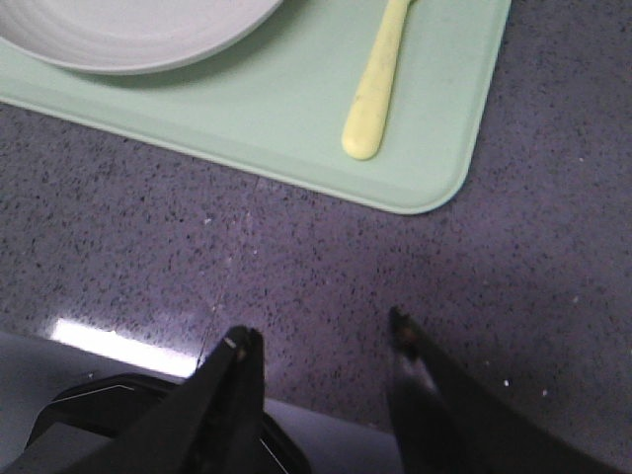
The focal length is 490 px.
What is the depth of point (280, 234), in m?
0.273
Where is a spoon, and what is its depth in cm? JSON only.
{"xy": [362, 132], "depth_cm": 27.5}
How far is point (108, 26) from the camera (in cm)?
29.6
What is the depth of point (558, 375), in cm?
25.5
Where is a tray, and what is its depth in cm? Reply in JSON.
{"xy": [262, 108], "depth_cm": 28.7}
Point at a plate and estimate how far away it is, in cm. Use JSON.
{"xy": [102, 37], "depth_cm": 29.5}
